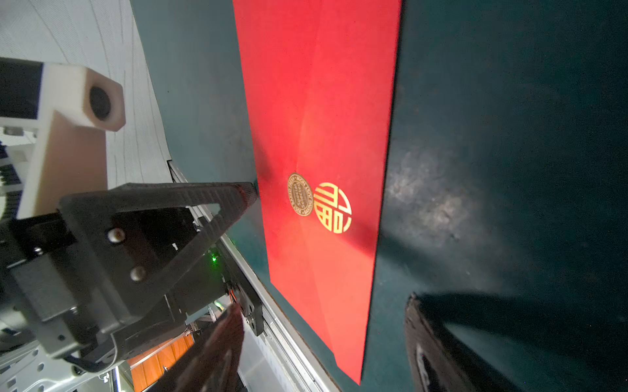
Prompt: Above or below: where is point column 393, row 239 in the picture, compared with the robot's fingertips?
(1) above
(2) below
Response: (1) above

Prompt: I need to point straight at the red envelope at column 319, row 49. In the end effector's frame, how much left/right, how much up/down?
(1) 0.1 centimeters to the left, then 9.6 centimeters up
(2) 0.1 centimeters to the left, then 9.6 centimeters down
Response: (1) 0.1 centimeters to the left, then 9.6 centimeters up

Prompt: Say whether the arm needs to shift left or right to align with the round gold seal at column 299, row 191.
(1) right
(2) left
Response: (2) left

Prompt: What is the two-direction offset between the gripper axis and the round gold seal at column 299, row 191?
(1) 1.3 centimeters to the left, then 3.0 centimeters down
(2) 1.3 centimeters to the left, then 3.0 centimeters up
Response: (2) 1.3 centimeters to the left, then 3.0 centimeters up

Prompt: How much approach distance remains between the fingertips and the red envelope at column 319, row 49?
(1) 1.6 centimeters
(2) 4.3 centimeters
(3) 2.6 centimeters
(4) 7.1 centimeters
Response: (2) 4.3 centimeters

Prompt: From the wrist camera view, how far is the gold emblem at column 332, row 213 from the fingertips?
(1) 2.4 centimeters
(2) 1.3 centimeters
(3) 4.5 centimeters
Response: (3) 4.5 centimeters

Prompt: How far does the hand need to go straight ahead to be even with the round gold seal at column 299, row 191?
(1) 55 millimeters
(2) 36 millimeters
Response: (1) 55 millimeters

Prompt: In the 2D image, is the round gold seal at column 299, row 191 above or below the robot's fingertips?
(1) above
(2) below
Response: (1) above

